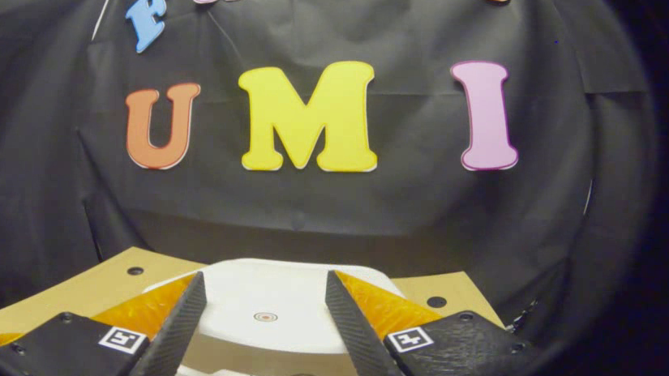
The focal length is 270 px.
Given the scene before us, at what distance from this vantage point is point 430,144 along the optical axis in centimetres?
57.7

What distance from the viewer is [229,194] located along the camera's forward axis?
0.65 meters

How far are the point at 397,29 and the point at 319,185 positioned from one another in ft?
1.64

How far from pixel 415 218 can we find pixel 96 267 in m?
0.96

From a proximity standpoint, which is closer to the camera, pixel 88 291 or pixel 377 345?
pixel 377 345

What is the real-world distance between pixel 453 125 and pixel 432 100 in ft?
0.27

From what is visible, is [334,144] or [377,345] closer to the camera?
[377,345]

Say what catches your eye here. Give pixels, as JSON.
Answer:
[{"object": "lid", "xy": [265, 305]}]

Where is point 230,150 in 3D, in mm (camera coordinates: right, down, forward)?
(-268, -110, 627)

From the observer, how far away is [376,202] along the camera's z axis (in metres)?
0.62

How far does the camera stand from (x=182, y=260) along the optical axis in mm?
707

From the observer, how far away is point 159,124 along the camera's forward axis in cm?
62.3

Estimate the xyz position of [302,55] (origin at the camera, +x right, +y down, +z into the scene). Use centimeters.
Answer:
(-6.4, -37.1, 56.4)

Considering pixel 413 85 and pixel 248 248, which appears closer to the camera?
pixel 413 85

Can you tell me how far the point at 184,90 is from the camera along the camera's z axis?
23.59 inches

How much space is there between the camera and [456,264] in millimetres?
666

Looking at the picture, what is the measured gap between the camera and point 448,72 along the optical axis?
53.7 cm

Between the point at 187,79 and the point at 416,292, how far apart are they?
0.94m
